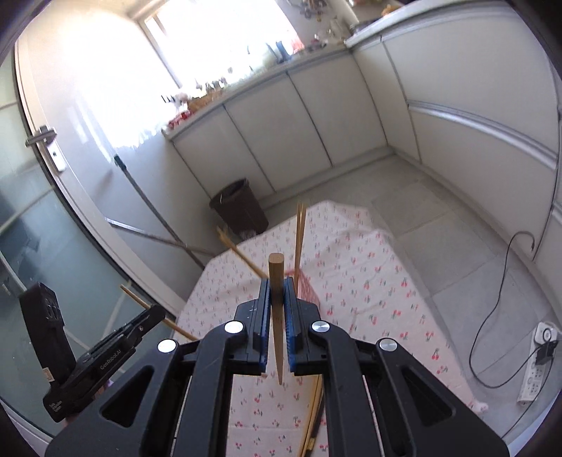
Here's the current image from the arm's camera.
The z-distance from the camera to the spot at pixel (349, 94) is 40 inches.
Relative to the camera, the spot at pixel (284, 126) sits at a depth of 45 inches.
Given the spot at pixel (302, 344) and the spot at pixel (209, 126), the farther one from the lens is the spot at pixel (209, 126).
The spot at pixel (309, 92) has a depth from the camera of 40 inches.
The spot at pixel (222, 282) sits 24 inches from the camera.
